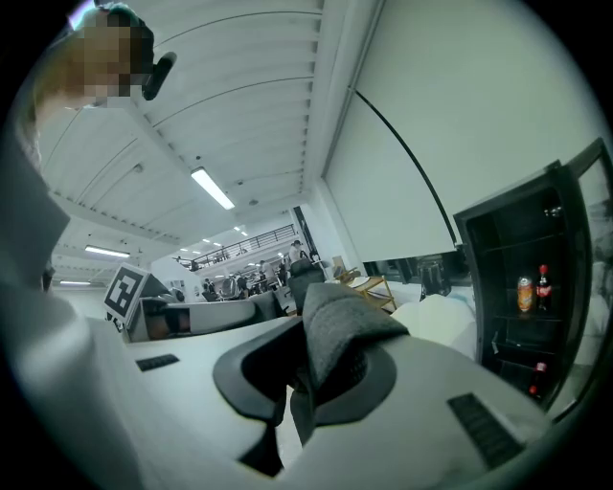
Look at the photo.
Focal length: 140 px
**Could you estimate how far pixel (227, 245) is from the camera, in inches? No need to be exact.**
That's 185 inches.

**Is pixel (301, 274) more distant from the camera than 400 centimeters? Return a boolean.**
False

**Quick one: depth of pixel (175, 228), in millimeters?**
About 2728 millimeters from the camera.

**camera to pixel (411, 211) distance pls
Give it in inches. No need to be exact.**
The depth is 44 inches.

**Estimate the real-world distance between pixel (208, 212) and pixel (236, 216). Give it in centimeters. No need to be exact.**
My estimate is 74 centimeters.

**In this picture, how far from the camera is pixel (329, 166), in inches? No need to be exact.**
90 inches.

